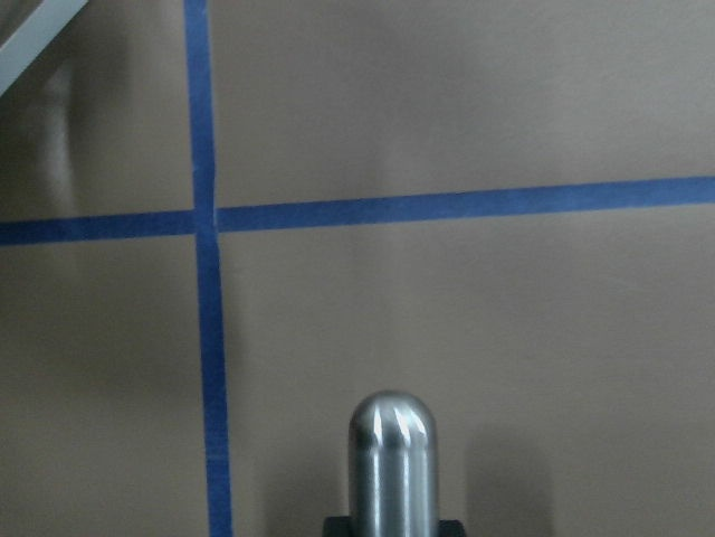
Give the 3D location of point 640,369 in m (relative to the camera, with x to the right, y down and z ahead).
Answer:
(0.100, 0.035, 0.183)

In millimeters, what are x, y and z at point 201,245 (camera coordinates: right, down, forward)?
(-61, -10, 204)

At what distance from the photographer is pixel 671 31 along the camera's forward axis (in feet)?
0.603

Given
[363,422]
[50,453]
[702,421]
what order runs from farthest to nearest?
[50,453]
[702,421]
[363,422]

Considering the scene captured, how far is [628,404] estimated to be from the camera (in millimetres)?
184

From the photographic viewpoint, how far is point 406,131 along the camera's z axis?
19.5cm

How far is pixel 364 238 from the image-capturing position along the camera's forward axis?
0.196 meters

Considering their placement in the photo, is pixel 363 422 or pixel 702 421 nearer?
pixel 363 422

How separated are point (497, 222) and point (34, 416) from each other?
20.1 cm

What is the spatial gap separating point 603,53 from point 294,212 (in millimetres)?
127

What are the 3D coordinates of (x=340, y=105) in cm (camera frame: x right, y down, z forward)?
(-0.7, -6.3, 19.8)

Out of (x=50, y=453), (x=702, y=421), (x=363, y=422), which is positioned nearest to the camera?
(x=363, y=422)

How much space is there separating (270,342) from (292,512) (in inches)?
2.56

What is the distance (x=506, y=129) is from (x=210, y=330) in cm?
13.6

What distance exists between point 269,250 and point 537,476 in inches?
5.08

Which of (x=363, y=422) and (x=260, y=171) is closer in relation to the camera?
(x=363, y=422)

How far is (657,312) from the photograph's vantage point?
0.183m

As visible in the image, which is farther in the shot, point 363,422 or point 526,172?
point 526,172

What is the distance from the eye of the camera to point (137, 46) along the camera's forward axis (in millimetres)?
209

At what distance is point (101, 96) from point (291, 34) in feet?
0.268

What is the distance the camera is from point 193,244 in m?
0.205

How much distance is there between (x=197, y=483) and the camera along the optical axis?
0.203m

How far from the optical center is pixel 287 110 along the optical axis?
7.91 inches
